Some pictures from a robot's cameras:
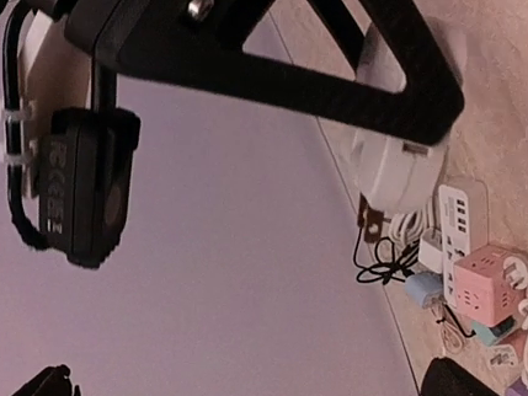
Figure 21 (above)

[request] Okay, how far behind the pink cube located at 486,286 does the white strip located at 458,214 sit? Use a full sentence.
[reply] Compared with the pink cube located at 486,286, the white strip located at 458,214 is farther from the lens by 5.8 cm.
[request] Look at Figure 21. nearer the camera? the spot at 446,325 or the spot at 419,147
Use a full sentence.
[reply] Comparing the spot at 446,325 with the spot at 419,147, the nearer to the camera is the spot at 419,147.
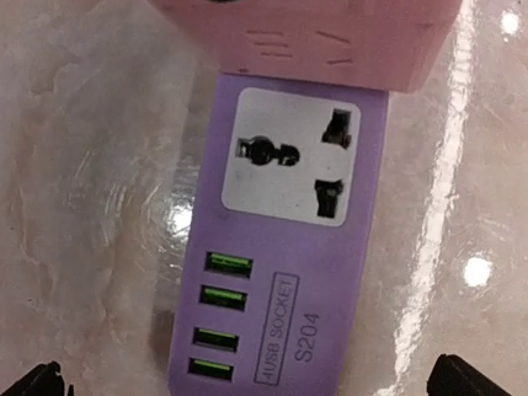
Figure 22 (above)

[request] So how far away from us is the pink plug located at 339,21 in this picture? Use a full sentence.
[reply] From the lens, the pink plug located at 339,21 is about 7.4 cm away.
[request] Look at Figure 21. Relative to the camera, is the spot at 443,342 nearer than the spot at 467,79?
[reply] no
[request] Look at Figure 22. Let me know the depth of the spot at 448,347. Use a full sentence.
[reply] The spot at 448,347 lies at roughly 14.2 cm from the camera.
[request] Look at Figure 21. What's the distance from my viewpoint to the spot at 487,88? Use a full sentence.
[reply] Relative to the camera, the spot at 487,88 sits at a depth of 38.2 cm.
